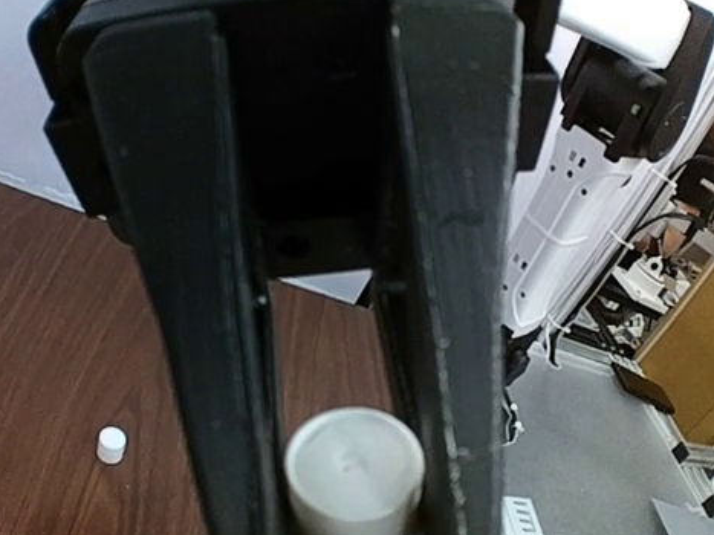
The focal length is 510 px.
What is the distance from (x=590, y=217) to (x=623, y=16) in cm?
18.7

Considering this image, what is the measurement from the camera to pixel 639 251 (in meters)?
1.25

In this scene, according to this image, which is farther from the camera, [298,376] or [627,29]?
[298,376]

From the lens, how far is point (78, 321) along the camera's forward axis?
42.5 cm

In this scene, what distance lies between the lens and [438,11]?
0.212 feet

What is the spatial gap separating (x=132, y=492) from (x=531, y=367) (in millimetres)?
577

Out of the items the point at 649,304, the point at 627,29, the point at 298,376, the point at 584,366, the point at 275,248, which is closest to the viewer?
the point at 275,248

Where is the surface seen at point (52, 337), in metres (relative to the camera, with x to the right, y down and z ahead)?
(-0.266, 0.062, 0.395)

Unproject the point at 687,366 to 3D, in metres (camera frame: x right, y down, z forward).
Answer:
(1.809, 0.550, 2.399)

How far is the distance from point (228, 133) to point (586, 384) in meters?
0.82

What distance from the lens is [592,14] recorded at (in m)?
0.23

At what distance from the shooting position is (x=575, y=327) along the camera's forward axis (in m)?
0.94

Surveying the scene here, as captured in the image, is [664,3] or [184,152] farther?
[664,3]

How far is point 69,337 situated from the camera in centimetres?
40.6

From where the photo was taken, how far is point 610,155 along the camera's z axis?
1.147 feet

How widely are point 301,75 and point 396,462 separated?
58 millimetres

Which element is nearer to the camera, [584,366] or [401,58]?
[401,58]

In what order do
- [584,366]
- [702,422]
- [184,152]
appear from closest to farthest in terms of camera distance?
[184,152], [584,366], [702,422]

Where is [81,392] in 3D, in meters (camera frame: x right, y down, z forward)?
(-0.222, 0.102, 0.369)

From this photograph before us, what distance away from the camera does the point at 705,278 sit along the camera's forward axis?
97.93 inches

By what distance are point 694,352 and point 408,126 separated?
3.01 m

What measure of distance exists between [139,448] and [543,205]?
0.38 metres

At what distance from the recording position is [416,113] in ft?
0.20
